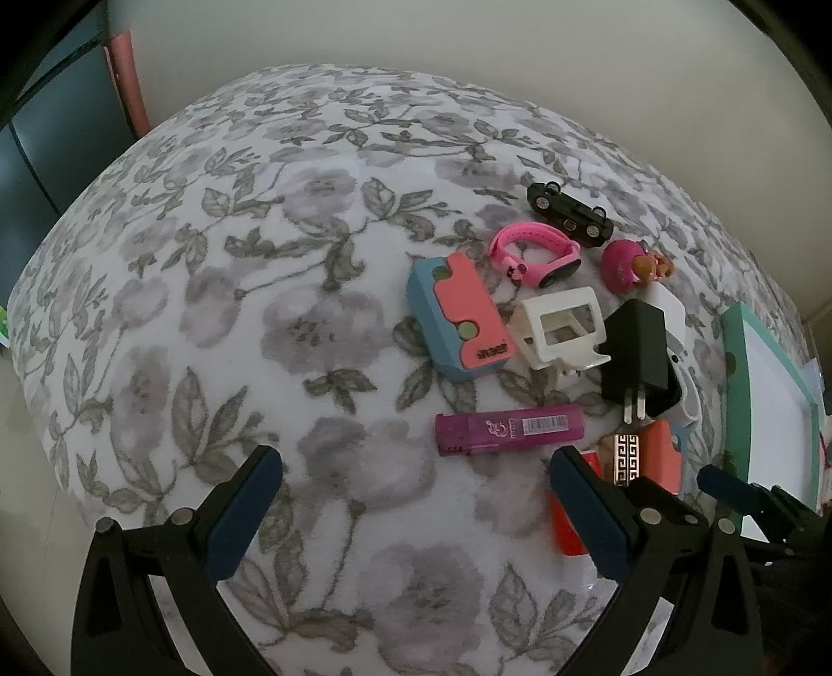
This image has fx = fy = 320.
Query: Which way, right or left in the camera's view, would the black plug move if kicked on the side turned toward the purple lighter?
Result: right
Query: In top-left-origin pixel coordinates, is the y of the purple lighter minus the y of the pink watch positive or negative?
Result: positive
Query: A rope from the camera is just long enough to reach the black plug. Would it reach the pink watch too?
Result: no
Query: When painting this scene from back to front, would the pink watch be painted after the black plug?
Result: no
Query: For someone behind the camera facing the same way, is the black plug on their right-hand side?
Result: yes
